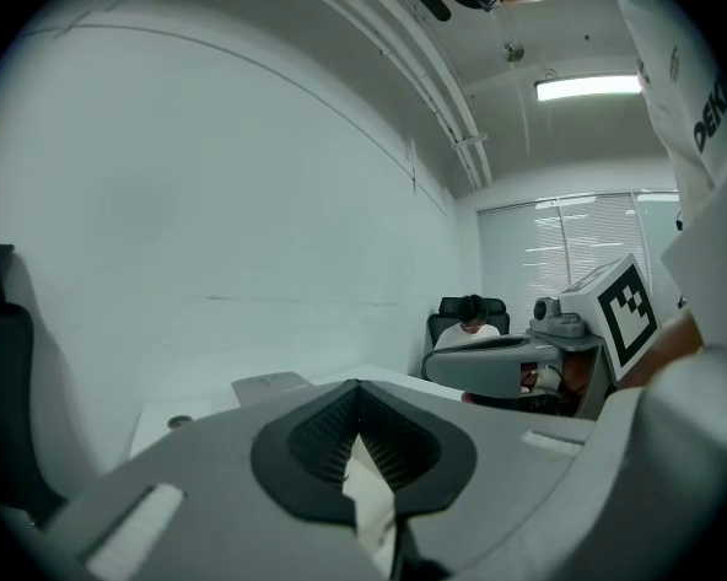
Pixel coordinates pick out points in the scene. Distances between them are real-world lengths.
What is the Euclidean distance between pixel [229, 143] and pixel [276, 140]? 0.200 m
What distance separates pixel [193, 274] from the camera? 0.413 m
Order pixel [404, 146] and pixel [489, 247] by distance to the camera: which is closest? pixel [404, 146]
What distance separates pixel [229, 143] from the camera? 0.451 m
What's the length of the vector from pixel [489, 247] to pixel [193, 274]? 2.823 m
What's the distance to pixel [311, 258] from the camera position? 0.718 m
